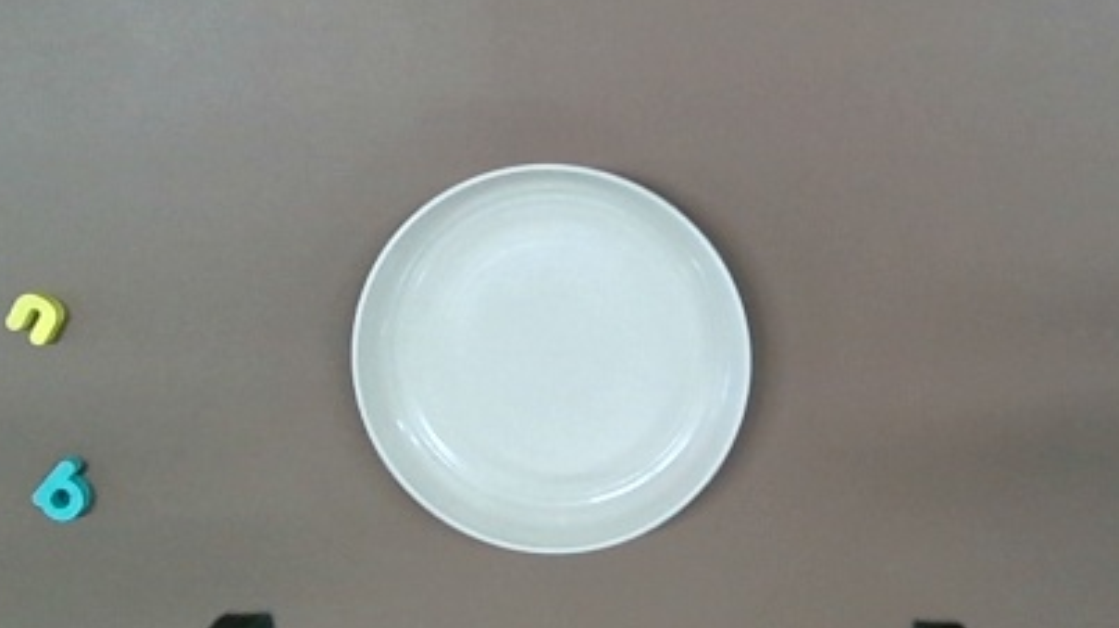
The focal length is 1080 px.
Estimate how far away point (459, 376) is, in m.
0.56
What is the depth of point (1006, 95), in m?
0.54
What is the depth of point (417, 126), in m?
0.55
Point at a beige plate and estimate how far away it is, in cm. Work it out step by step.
Position in the image: (556, 357)
Edges: (351, 359), (751, 359)
Size in the image = 751 − 351 = 400 px
Physical size ≈ 20.1 cm
Distance = focal length × physical size ÷ size in the image = 1080 × 20.1 ÷ 400 = 54.3 cm
